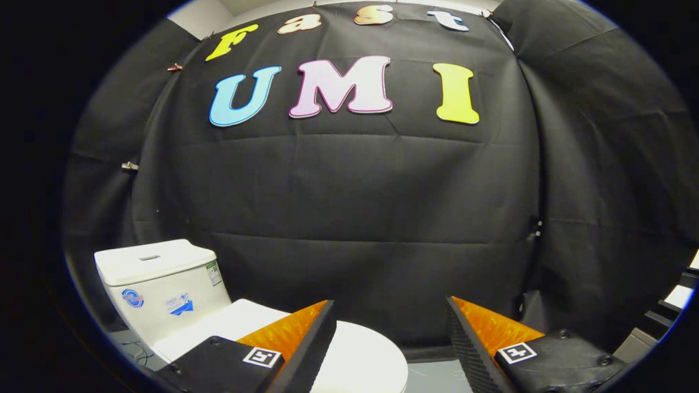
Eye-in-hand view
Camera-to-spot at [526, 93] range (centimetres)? 60.7
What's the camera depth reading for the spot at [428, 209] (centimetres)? 68.1
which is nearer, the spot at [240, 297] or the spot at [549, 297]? spot at [549, 297]
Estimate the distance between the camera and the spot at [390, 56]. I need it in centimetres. 68.9
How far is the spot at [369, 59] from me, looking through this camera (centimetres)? 69.8
